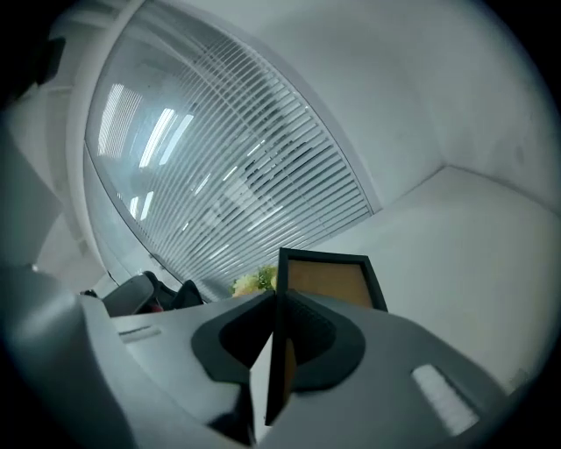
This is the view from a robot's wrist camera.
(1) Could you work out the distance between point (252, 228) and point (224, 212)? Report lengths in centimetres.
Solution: ~11.8 cm
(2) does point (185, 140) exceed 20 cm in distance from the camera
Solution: Yes
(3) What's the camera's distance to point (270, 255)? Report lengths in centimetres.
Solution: ~52.0 cm
